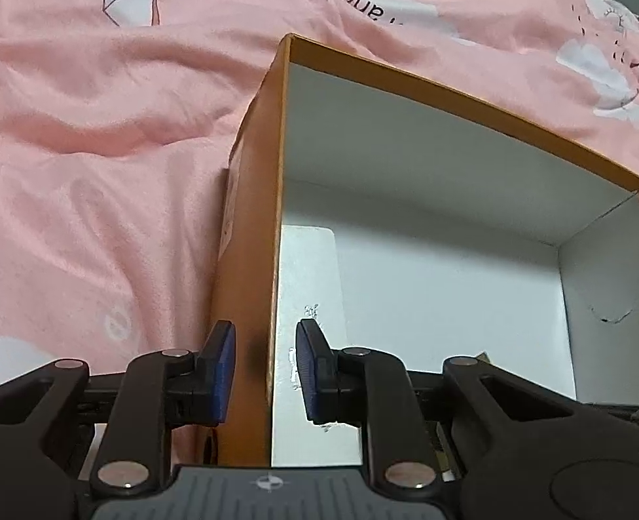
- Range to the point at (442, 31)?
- 18.7 inches or so.
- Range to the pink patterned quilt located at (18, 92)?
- 9.1 inches or so.
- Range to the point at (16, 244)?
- 7.2 inches or so.
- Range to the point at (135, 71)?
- 10.9 inches or so.
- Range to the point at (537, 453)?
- 2.6 inches or so.
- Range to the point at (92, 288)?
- 7.7 inches or so.
